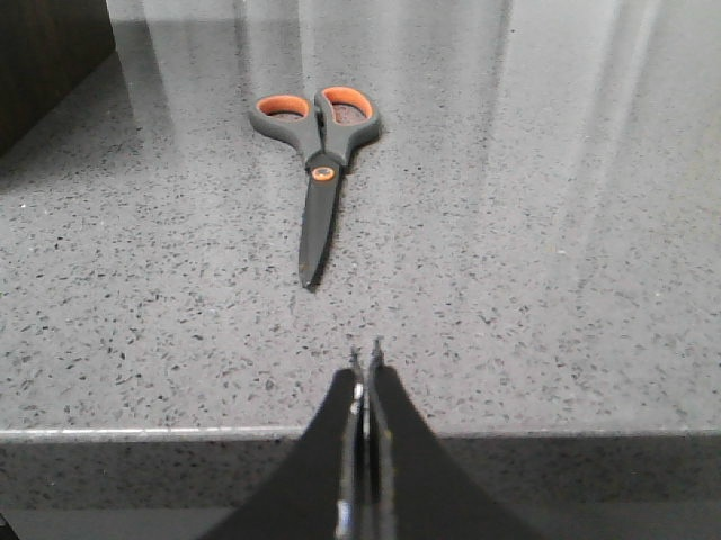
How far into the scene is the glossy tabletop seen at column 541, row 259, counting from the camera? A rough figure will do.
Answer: 24 cm.
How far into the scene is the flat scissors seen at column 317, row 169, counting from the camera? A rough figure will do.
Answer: 28 cm.
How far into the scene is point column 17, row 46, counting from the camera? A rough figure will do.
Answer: 32 cm.
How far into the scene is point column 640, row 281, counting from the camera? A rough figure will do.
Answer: 23 cm.
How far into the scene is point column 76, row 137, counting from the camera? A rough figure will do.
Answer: 33 cm.
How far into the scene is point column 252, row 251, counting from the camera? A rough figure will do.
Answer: 24 cm.
